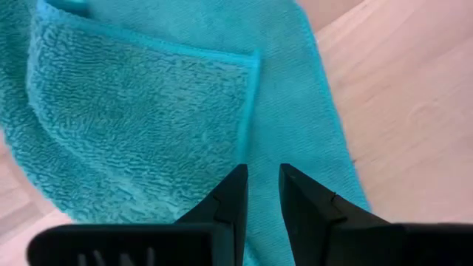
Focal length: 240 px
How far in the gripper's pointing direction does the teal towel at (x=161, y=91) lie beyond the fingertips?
1.4 inches
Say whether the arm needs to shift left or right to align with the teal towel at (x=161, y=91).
left
